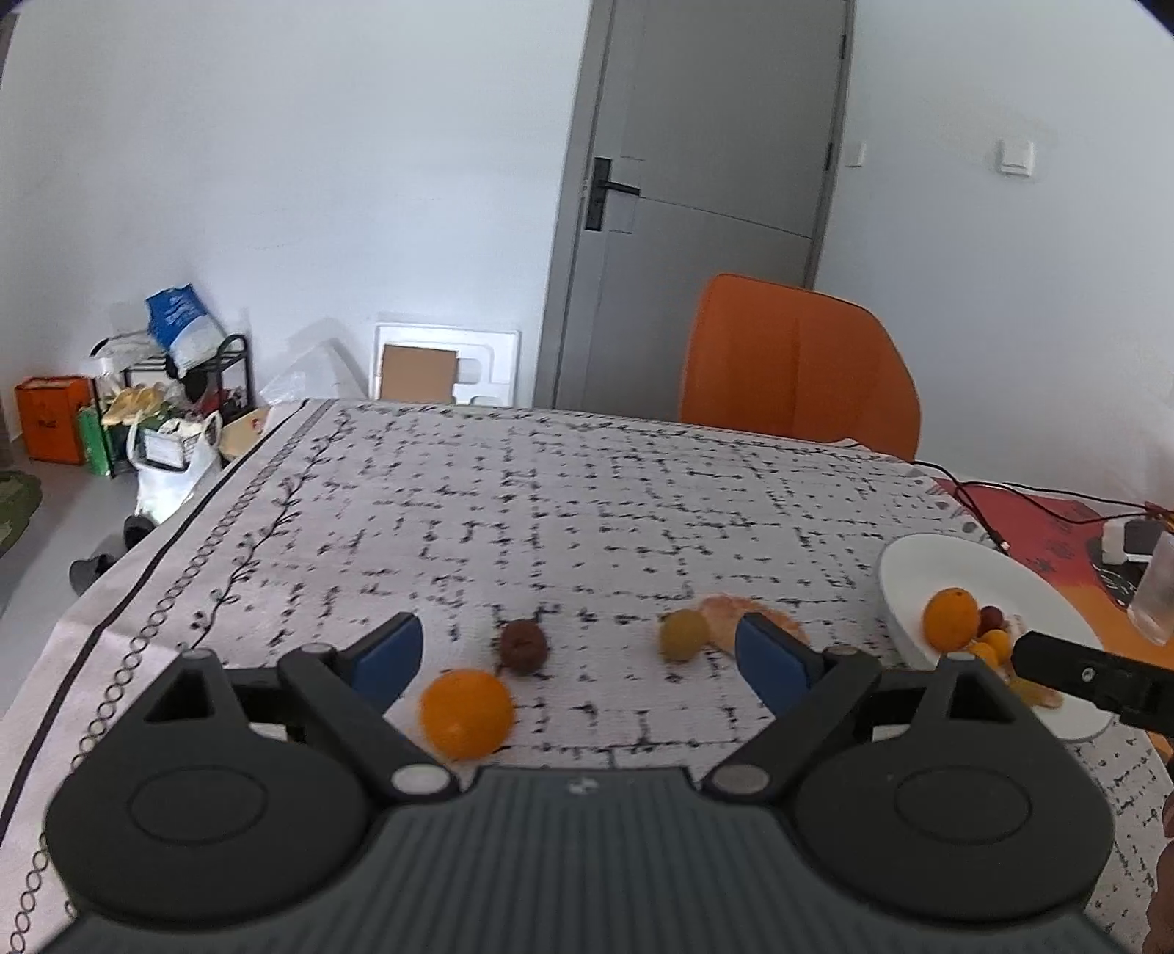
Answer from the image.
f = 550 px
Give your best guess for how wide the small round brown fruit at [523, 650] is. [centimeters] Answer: ~2.3 cm.
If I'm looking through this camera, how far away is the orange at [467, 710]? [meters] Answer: ~0.195 m.
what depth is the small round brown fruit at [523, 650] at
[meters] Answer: ~0.243 m.
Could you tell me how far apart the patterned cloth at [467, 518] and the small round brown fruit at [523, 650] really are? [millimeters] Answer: ~132 mm.
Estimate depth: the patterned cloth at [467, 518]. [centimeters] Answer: ~35.2 cm.
